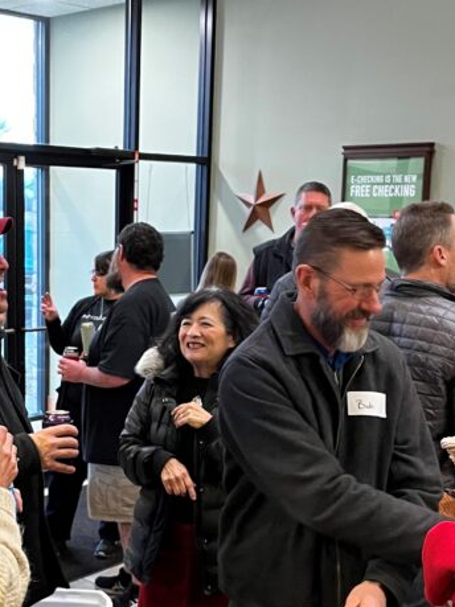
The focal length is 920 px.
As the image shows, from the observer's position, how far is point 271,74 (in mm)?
7410

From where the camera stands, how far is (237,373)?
2.10 meters

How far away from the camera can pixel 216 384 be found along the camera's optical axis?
9.29 ft

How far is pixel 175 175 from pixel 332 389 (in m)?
5.81

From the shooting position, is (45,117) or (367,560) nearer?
(367,560)

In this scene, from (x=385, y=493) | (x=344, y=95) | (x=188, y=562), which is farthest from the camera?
(x=344, y=95)

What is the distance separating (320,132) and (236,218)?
3.37ft

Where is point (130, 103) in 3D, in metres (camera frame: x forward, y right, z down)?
(7.38, -0.78, -1.56)

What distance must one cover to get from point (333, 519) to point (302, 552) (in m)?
0.14

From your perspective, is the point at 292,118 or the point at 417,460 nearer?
the point at 417,460

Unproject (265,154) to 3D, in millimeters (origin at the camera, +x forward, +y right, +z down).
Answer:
(7460, 285, -1167)

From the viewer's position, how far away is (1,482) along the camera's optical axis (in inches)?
76.0

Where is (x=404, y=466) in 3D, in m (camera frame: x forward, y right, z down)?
(2.21, 0.42, 0.39)

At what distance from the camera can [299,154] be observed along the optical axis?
725cm

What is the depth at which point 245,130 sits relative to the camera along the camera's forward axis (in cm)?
758

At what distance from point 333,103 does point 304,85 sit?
0.31 metres

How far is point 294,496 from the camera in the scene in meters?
1.98

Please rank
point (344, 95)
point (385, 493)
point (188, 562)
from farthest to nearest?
point (344, 95)
point (188, 562)
point (385, 493)

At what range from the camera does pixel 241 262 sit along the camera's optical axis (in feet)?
25.1

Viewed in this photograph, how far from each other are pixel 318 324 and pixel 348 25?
532cm

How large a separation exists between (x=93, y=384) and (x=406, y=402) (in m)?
2.34

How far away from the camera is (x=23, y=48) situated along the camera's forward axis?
7320 mm

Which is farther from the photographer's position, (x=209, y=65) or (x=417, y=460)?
(x=209, y=65)
